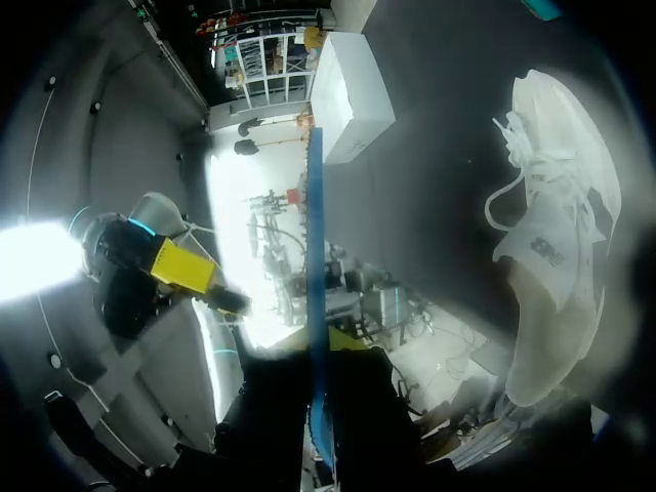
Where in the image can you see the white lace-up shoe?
(558, 257)

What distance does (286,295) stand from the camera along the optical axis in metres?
1.85

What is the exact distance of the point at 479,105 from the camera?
0.18 metres

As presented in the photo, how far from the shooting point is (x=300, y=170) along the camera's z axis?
4.49 metres

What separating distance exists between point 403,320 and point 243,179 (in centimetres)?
414.0

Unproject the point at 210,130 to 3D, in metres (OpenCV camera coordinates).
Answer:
(-2.623, -2.799, 4.110)

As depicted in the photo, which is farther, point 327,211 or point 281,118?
point 281,118

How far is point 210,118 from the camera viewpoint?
4071mm

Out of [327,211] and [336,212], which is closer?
[336,212]

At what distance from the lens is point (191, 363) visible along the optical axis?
296.8 cm

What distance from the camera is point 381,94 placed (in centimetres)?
37.3

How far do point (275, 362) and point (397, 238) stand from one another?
19.82 inches

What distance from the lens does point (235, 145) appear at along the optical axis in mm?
4151

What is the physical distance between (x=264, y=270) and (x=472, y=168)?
1.50 m

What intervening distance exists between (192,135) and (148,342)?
411.2 cm

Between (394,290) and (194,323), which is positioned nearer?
(394,290)

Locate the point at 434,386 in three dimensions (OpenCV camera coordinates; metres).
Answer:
(1.085, 1.330, 1.561)

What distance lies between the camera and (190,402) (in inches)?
99.04
